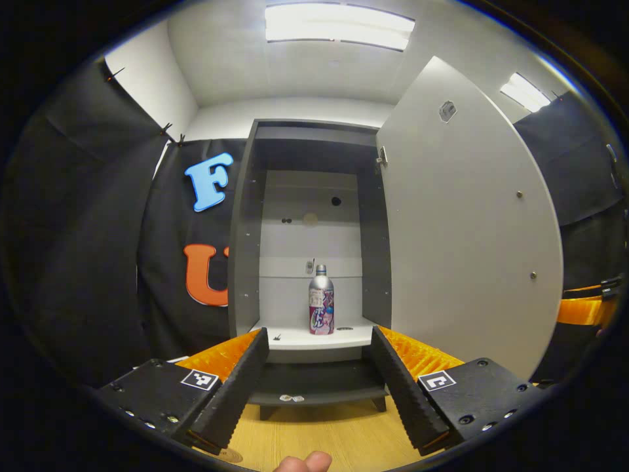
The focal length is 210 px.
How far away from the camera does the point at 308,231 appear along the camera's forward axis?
69.4 cm

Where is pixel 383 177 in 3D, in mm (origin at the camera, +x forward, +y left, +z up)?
(499, -176, 172)

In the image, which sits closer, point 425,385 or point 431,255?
point 425,385

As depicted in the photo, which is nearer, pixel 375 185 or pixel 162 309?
pixel 375 185

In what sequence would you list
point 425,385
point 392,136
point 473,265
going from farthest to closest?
1. point 392,136
2. point 473,265
3. point 425,385

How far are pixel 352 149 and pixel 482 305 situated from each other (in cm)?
53.2

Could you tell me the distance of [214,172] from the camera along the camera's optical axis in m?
0.96

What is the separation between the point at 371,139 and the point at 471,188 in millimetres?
390

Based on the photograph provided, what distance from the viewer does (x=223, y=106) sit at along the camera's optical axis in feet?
4.38

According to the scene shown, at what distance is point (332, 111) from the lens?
1392mm

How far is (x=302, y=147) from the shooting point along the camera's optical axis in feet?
1.81

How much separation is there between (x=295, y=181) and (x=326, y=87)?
53.07 inches

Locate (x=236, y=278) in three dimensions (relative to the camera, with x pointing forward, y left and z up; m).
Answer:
(0.409, 0.163, -0.101)

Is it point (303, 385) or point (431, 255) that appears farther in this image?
point (303, 385)

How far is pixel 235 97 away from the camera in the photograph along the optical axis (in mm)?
1410

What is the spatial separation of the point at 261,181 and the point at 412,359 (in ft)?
2.13

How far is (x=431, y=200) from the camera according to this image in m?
0.31

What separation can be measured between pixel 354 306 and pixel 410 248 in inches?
14.39

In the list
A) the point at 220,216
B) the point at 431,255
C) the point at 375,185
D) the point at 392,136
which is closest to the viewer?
the point at 431,255

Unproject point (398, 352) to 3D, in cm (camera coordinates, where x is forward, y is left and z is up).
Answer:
(10.5, -5.2, -8.3)

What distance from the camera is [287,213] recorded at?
704 mm

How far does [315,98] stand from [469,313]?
1.90 meters

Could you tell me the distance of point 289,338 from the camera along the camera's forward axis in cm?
42.8
